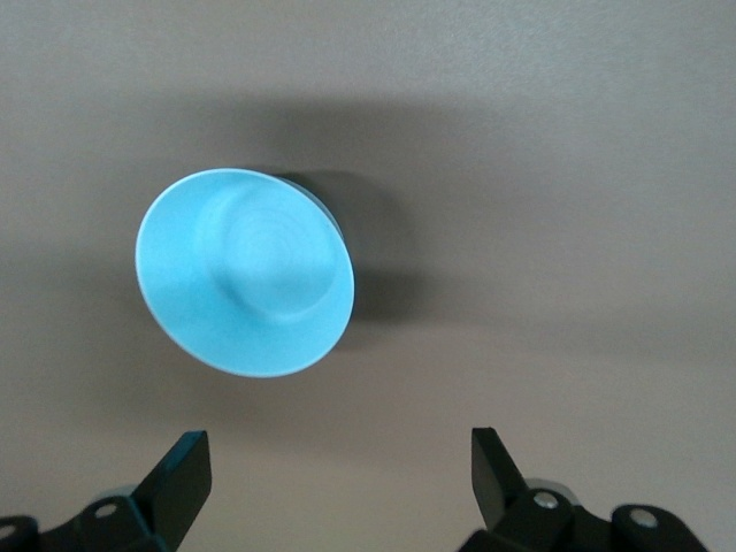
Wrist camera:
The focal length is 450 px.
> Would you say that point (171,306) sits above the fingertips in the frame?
Yes.
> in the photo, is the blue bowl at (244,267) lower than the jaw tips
No.
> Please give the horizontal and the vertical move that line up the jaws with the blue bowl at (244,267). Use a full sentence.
The move is 0.069 meters to the left and 0.052 meters up.
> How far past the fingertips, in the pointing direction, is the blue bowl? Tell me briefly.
Around 0.130 meters to go.
